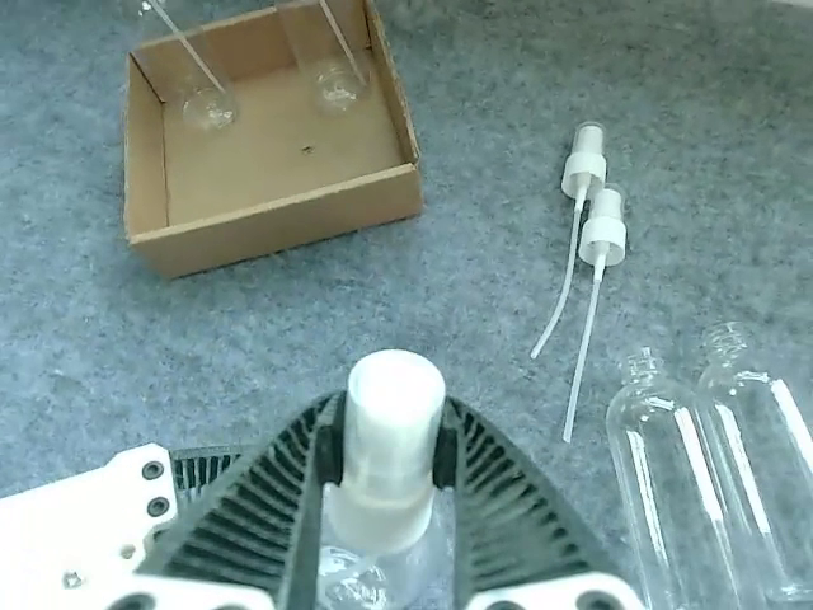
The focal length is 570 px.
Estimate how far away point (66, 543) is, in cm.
14.3
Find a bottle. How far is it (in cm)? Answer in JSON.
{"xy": [687, 533], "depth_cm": 23.7}
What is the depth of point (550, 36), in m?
0.343
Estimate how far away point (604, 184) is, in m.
0.294
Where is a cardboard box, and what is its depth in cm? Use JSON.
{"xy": [292, 177], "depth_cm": 32.0}
